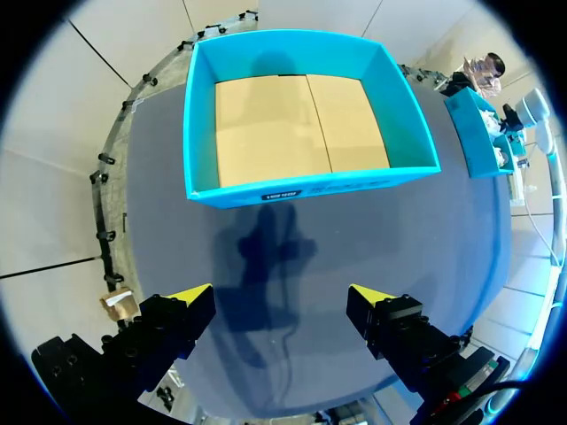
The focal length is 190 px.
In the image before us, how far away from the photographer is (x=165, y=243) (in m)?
0.321

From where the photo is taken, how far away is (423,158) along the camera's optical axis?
246 mm

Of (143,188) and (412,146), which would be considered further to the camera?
(143,188)

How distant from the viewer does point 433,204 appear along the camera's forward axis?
0.367 meters

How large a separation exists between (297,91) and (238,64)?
143 millimetres

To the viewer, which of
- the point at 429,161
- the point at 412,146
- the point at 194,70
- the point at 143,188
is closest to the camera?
the point at 194,70

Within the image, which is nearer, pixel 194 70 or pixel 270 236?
pixel 194 70

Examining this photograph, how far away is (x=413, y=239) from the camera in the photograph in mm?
358

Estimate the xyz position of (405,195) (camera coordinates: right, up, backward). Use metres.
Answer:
(0.281, 0.048, -0.360)

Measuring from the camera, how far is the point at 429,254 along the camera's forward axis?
36.2 centimetres

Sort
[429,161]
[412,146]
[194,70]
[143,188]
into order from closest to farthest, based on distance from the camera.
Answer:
[194,70] < [429,161] < [412,146] < [143,188]

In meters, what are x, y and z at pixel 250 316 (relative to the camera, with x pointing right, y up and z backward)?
(-0.063, -0.197, -0.329)

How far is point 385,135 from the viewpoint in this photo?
0.340m

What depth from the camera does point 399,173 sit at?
0.210 m

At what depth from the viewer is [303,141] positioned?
0.343 m

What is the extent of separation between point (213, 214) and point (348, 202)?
0.258 m

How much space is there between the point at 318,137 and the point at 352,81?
0.695 feet

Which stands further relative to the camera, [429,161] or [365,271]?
[365,271]

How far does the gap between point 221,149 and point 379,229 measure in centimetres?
35.4

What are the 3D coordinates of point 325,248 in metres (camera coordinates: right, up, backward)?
(0.082, -0.060, -0.343)

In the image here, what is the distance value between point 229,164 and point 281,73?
0.248 meters

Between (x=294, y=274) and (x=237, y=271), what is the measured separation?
4.15 inches

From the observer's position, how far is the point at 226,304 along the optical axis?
0.327 metres
